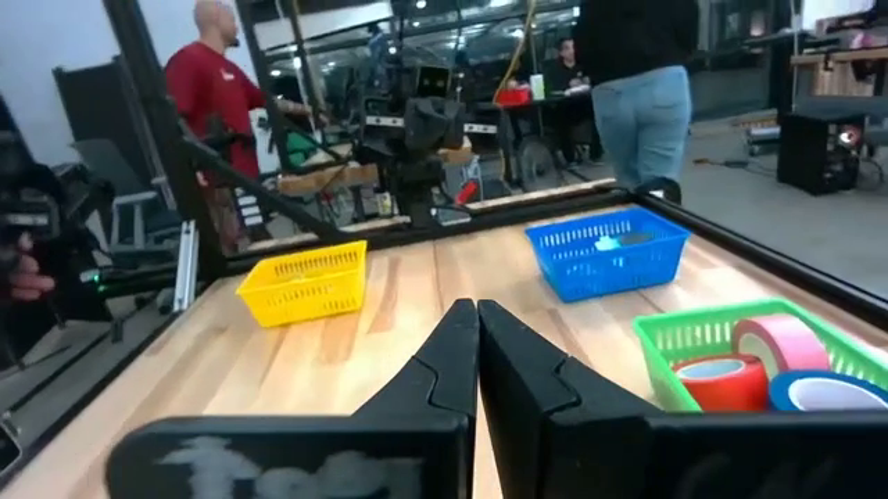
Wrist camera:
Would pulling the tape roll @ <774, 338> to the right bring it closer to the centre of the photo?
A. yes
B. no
B.
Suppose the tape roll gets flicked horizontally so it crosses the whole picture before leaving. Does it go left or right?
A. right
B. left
B.
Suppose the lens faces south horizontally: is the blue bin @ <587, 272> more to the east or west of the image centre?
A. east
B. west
B.
